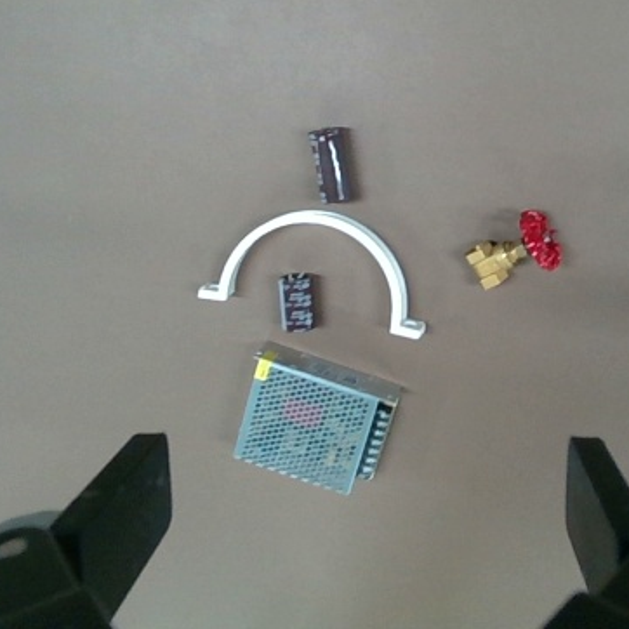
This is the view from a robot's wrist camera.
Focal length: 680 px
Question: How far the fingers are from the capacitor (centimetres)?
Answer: 41.0 cm

